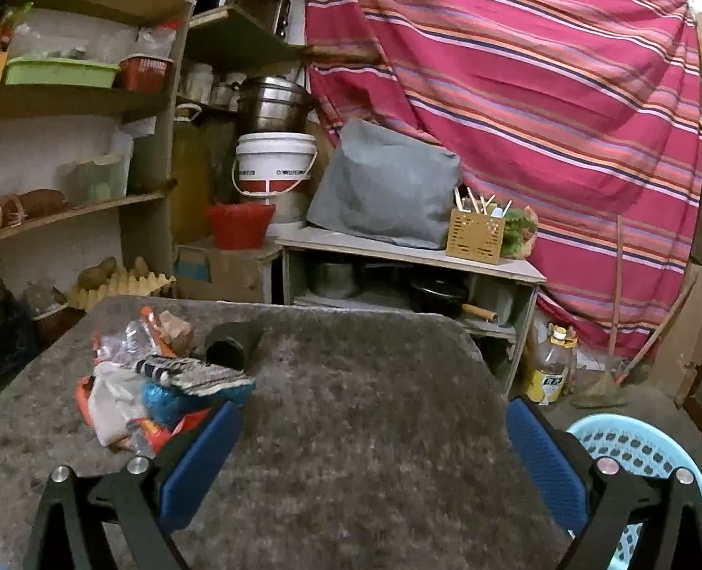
Question: Checking: how far is the bottle at <549, 372> from my camera right now? Answer in cm.
Answer: approx. 98.7 cm

Question: In this picture, how far from the camera is the striped red cloth at <527, 89>? Answer in cm.
Answer: approx. 91.4 cm

Question: Let me check the distance from the low cabinet at <412, 272> to the bottle at <549, 372>. Answer in cm.
Answer: approx. 63.4 cm

Question: Find the depth of the low cabinet at <412, 272>. Answer in cm.
Answer: approx. 100.3 cm

Question: How much distance separates the camera from the surface at <575, 272>? Answer in cm.
Answer: approx. 110.3 cm

